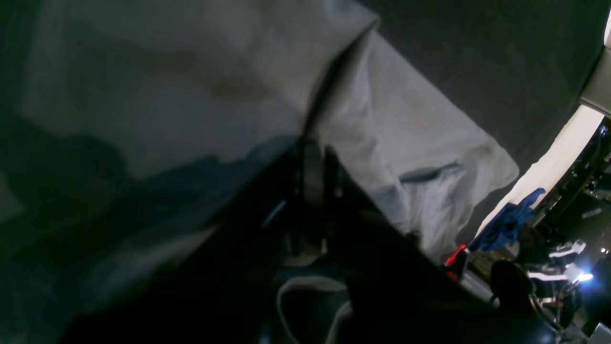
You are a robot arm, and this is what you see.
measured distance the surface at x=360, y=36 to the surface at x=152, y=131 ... 0.080 metres
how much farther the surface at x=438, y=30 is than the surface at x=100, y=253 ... 0.038 metres
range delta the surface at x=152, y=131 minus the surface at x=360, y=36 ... -0.023 metres
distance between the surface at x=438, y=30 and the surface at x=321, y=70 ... 0.071 metres
